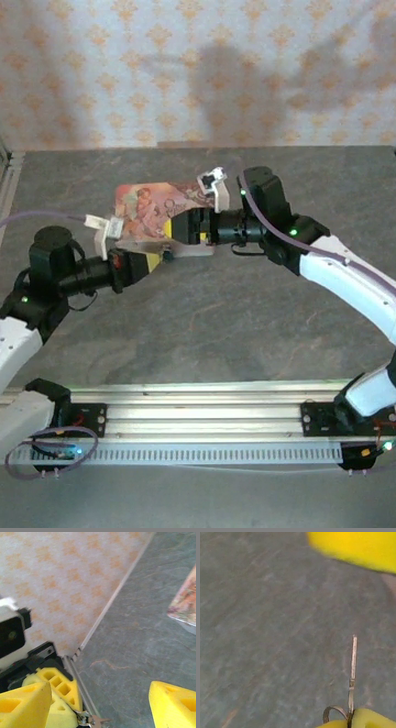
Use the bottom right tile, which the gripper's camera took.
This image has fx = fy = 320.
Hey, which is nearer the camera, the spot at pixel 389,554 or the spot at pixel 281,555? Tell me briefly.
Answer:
The spot at pixel 389,554 is closer.
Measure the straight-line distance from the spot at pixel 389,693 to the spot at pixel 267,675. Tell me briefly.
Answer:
It comes to 24.2cm.
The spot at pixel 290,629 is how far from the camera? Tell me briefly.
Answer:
48.0cm, roughly.
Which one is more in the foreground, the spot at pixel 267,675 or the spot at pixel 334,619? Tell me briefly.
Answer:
Looks like the spot at pixel 267,675.
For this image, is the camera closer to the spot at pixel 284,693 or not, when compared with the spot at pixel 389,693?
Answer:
yes
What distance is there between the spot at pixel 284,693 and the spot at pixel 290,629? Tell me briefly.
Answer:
Approximately 10.5cm.
